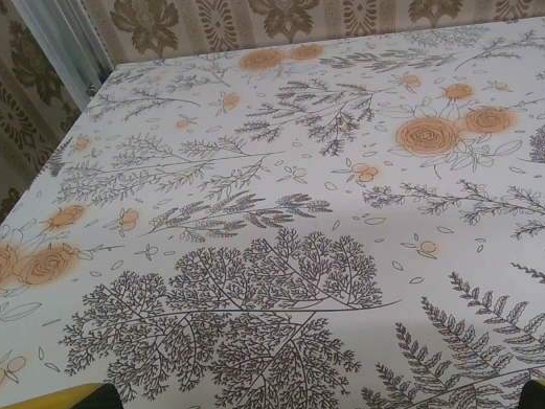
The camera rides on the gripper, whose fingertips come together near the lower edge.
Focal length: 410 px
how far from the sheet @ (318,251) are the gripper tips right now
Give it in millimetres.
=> 124
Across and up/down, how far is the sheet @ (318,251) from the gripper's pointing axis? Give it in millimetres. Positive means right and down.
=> (2, 21)
